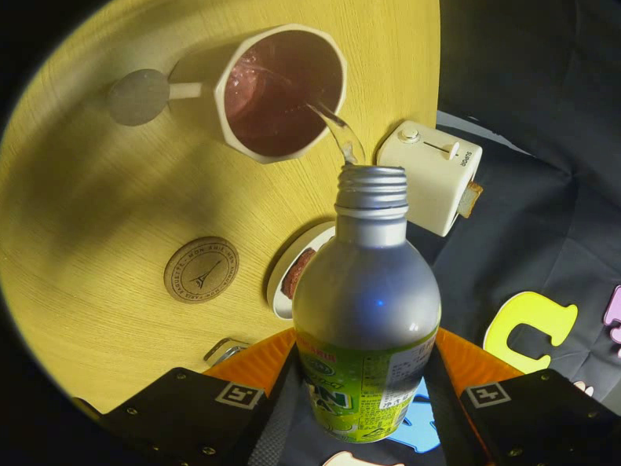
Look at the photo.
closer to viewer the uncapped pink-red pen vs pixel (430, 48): uncapped pink-red pen not found
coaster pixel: (201, 269)
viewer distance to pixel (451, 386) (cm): 7
